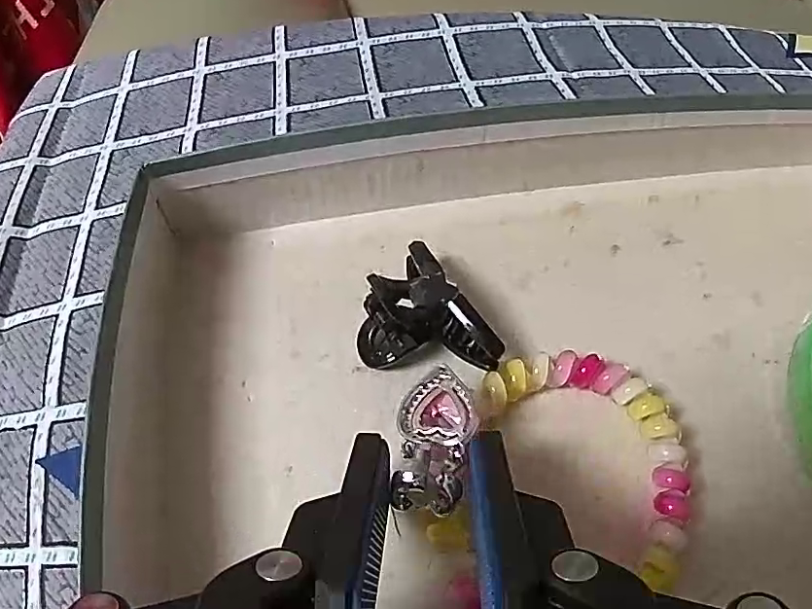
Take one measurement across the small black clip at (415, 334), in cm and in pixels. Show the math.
True size ~ 2.9 cm
Edge pixels: (373, 368), (464, 296)
Size in pixels = sqrt((464 - 373)**2 + (368 - 296)**2) = 116 px
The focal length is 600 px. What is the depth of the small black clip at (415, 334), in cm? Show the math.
Distance from the camera = focal length * true size / size in pixels = 600 * 2.9 / 116 = 15.0 cm
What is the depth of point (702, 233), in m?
0.184
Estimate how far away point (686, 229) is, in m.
0.185
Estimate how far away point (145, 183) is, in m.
0.159
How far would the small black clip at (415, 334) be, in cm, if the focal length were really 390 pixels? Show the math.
Distance from the camera = focal length * true size / size in pixels = 390 * 2.9 / 116 = 9.8 cm
